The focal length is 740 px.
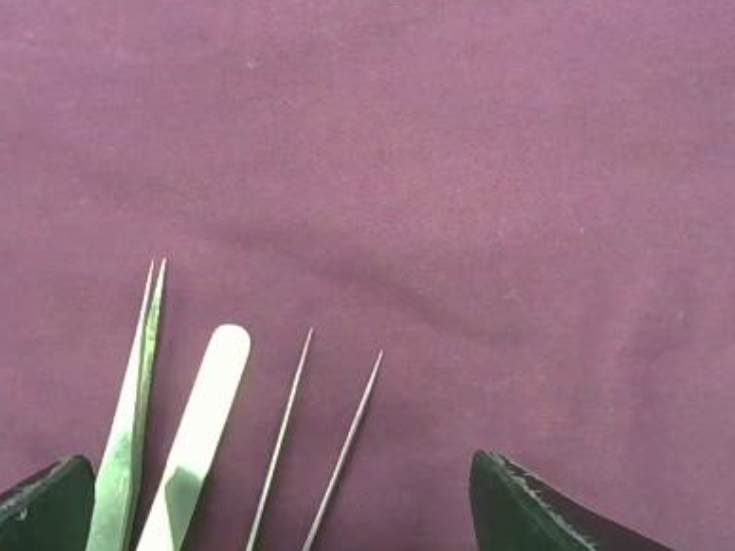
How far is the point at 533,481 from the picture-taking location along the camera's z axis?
125 mm

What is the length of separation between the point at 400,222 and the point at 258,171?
0.036 m

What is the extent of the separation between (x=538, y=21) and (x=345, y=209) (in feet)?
0.205

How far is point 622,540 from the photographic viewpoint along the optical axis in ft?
0.317

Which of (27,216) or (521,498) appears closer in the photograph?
(521,498)

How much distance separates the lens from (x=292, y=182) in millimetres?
177

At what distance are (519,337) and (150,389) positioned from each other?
3.45 inches

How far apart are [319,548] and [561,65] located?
0.414 ft

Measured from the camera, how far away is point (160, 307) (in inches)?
6.85

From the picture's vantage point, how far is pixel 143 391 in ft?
0.558

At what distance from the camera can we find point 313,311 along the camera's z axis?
0.174 metres

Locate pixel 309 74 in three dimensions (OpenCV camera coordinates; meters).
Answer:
(-0.014, -0.047, 0.179)

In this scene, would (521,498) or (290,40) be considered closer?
(521,498)

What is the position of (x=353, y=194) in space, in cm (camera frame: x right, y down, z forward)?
(-0.4, -1.9, 17.6)

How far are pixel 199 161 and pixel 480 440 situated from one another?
0.093 m

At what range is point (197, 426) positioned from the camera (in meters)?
0.170

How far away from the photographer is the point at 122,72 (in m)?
0.180

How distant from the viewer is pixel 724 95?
0.583ft

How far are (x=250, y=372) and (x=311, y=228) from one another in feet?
0.121

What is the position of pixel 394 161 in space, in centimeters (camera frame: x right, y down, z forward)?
(0.6, -2.6, 17.7)
